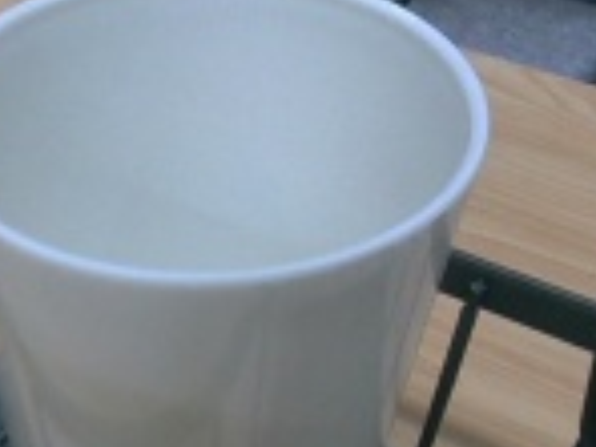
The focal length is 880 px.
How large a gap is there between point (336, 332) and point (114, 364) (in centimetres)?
2.6

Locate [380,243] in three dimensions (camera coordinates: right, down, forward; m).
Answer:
(0.008, 0.002, 0.095)

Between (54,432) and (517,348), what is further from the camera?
(517,348)

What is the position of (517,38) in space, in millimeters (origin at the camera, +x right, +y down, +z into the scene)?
(394, -341, 1722)

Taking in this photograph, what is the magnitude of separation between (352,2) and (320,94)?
1.7 cm

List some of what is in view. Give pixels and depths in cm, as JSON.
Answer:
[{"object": "plain white cup", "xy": [207, 279], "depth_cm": 8.8}]

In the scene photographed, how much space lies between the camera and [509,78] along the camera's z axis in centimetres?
41.4

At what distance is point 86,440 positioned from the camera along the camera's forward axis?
0.371ft

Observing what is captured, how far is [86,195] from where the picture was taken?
0.491ft

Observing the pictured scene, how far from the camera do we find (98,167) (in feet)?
0.49

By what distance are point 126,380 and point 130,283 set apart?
0.02 metres

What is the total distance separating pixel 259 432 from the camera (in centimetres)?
11.0

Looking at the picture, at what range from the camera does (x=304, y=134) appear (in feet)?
0.49

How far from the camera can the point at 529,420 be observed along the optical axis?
26.9 cm

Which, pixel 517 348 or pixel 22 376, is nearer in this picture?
pixel 22 376

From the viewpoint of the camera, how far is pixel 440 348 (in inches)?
11.23

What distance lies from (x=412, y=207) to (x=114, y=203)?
52 mm

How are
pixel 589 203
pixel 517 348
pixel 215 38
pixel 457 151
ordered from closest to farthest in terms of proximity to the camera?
pixel 457 151
pixel 215 38
pixel 517 348
pixel 589 203
